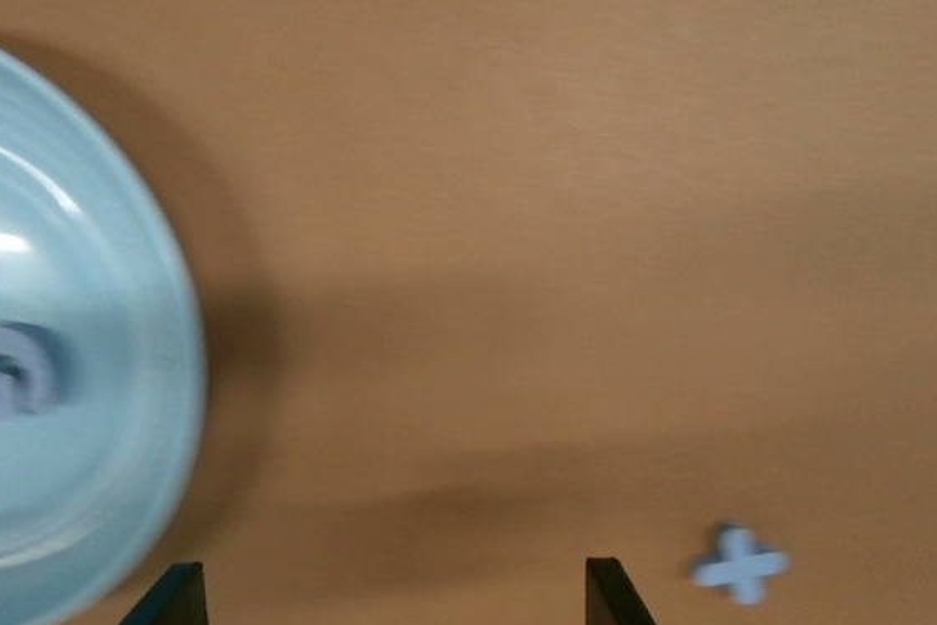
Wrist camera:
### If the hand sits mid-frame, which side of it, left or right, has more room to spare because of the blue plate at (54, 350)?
Right.

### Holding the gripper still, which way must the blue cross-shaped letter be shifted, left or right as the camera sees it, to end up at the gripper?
Left.

